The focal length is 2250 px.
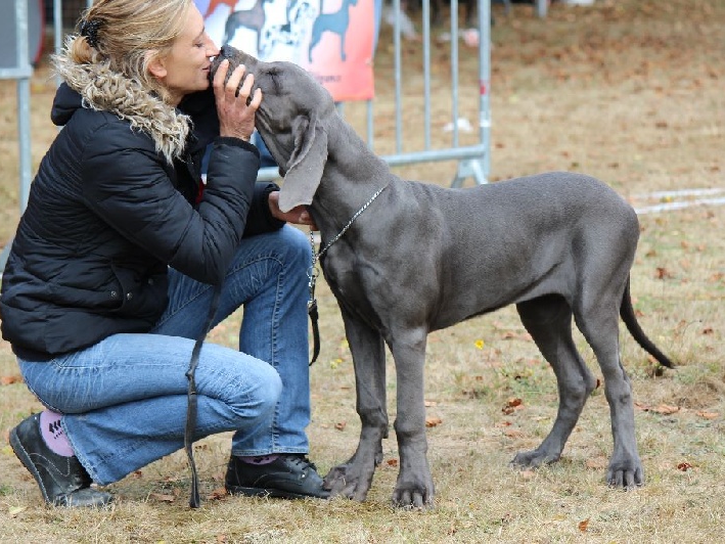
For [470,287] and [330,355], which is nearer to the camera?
[470,287]

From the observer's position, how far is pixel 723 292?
1409 centimetres

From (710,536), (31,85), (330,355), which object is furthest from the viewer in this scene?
(31,85)

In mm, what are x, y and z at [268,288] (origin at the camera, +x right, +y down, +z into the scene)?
(-362, 65, 8658)

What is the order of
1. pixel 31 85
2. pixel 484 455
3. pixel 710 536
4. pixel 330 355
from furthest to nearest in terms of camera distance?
pixel 31 85, pixel 330 355, pixel 484 455, pixel 710 536

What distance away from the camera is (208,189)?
787cm

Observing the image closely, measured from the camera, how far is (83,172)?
7527 mm

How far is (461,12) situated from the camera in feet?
143

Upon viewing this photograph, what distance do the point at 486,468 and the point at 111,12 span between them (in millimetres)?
2658

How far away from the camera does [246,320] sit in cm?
874

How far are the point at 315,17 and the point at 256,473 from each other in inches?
317

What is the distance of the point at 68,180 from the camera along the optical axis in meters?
7.64

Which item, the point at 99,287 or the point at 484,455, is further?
the point at 484,455

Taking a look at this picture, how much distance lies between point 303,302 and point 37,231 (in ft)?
4.35

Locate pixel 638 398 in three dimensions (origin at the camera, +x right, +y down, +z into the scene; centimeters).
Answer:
(132, 60, 1074)

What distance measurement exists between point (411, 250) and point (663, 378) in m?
3.38

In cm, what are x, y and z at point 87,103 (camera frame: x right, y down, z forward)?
(-93, -57, 761)

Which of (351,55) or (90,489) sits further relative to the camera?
(351,55)

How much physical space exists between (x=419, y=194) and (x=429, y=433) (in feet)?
6.92

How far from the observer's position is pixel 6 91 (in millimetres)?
33052

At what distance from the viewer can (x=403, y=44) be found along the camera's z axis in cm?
3884

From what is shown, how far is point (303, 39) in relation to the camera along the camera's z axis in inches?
635

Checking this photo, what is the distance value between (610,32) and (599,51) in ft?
10.9
